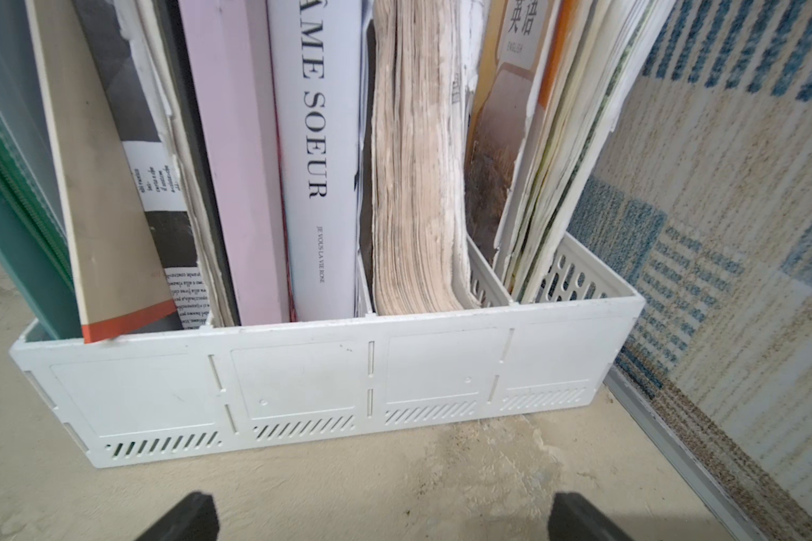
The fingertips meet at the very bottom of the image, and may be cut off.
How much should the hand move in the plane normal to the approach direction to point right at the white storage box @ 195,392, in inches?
4.0 left; 1.2 down
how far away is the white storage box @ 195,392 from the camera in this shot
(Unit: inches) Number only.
7.4
